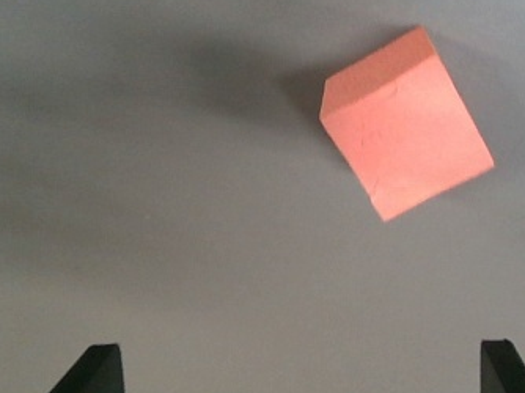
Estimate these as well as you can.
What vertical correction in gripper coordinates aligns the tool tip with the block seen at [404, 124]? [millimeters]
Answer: 50 mm up.
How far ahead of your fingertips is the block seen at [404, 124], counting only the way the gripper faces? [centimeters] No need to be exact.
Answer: 12 cm.
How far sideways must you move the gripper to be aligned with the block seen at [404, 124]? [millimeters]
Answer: 40 mm to the right.
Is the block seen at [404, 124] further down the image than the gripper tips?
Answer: No.
